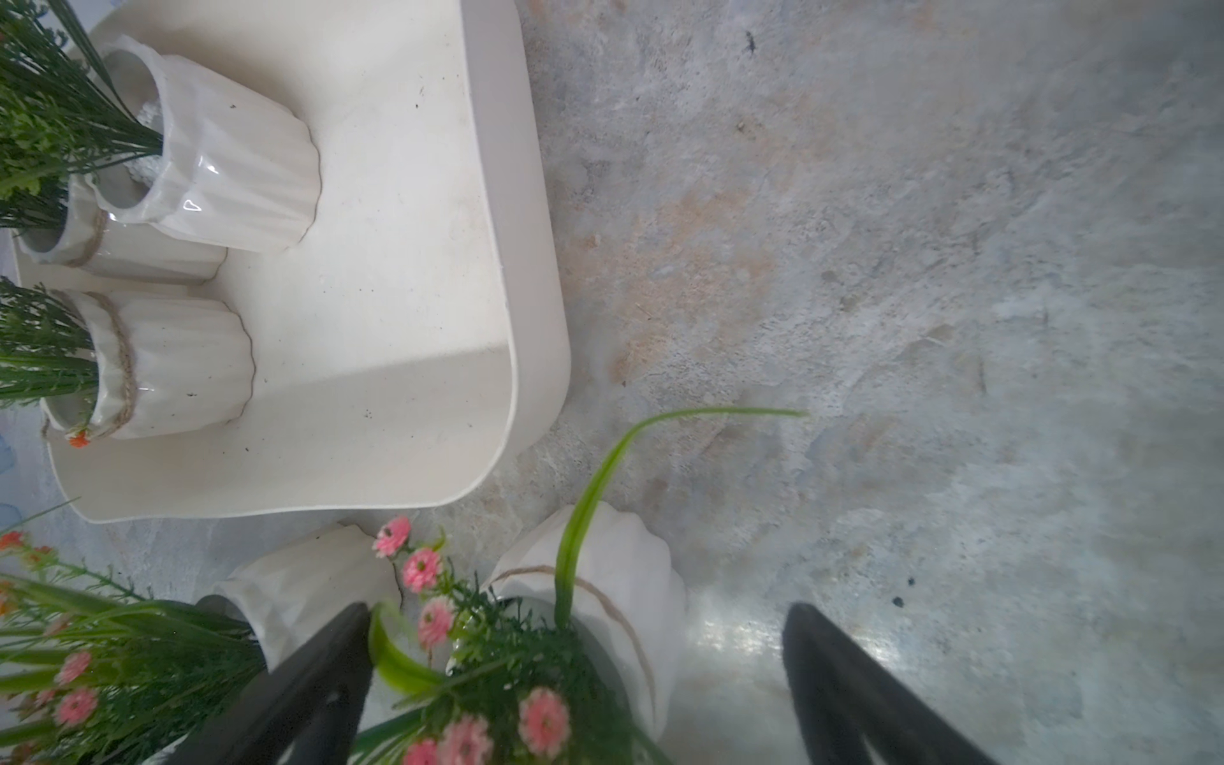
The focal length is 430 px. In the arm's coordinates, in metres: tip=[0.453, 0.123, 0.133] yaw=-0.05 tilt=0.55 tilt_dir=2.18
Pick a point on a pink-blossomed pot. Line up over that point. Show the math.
Pink-blossomed pot: at (626, 585)
Spot straight below the gripper: (678, 483)
Gap right in the picture ≈ -0.010 m
Gap up in the picture ≈ -0.026 m
Picture right, in the arm's axes = (cos(yaw), sin(yaw)) = (cos(-0.05), sin(-0.05)) = (0.999, -0.050)
Picture up, in the arm's axes = (-sin(yaw), cos(yaw)) = (0.050, 0.999)
Move = gap right · picture right + gap up · picture up = -0.010 · (0.999, -0.050) + (-0.026) · (0.050, 0.999) = (-0.011, -0.025) m
Goal = tip + move = (0.453, 0.123) + (-0.011, -0.025) = (0.442, 0.098) m
Length of the move = √((-0.011)² + (-0.025)²) = 0.027 m
Lined up before moving (within 0.02 m)? 0.027 ≥ 0.02, so no
